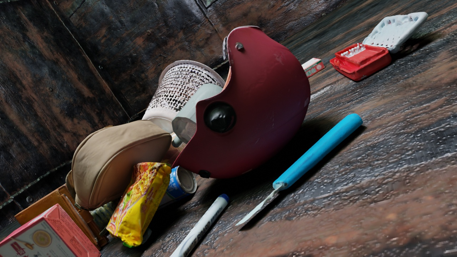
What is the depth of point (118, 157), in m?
0.552
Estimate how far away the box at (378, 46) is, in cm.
64.1
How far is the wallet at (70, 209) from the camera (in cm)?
57.2
